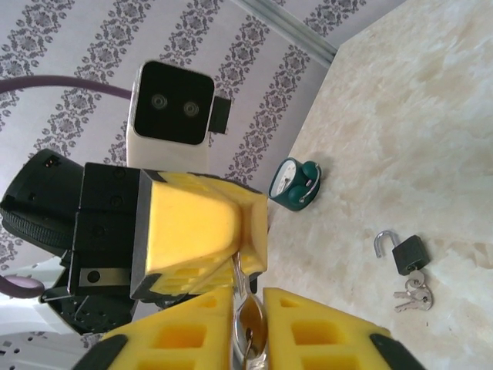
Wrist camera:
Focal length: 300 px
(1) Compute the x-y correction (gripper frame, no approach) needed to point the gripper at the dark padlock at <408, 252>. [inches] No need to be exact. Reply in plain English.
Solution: Move the gripper 6 inches right and 4 inches down.
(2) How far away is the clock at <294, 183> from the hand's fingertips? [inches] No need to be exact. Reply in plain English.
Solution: The gap is 17 inches.
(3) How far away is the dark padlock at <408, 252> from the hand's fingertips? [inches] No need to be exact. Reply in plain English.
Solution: The gap is 10 inches.
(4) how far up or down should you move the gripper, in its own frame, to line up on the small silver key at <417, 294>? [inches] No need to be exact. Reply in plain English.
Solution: Move the gripper 5 inches down.
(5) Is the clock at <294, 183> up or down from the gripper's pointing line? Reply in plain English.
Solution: In the gripper frame, the vertical direction toward the clock at <294, 183> is down.
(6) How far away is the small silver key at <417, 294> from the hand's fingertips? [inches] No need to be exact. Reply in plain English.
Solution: The gap is 10 inches.
